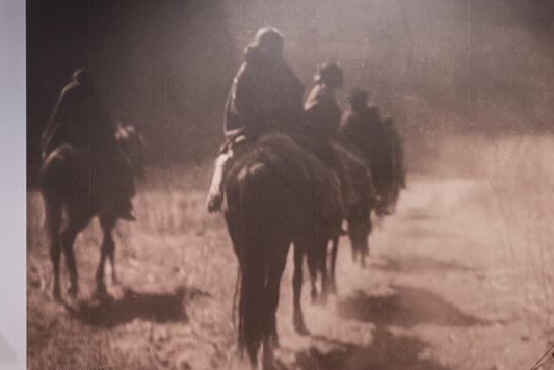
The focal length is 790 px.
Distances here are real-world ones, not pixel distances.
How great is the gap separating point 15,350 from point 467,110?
3374mm

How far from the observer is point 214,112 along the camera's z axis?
523cm

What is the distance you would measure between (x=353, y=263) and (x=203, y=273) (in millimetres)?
994

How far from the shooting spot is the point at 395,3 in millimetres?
5141

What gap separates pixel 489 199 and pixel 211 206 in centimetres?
183

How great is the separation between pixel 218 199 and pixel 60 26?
5.05 ft

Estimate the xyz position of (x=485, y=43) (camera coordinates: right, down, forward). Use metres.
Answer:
(1.38, -0.93, 5.10)

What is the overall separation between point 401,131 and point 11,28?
2644 mm

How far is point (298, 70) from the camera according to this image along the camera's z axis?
17.0 feet

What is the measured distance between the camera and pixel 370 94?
5164 mm

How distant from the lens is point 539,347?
5.10 meters

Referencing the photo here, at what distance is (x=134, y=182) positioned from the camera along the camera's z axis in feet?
17.3

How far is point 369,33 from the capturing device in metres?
5.15

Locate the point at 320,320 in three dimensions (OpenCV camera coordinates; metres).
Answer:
(0.29, 0.89, 5.20)

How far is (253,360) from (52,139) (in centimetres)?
196

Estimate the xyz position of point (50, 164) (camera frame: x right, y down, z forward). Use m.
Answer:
(-1.48, -0.13, 5.35)

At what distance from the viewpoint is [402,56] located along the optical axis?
5141mm

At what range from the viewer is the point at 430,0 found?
5124 millimetres
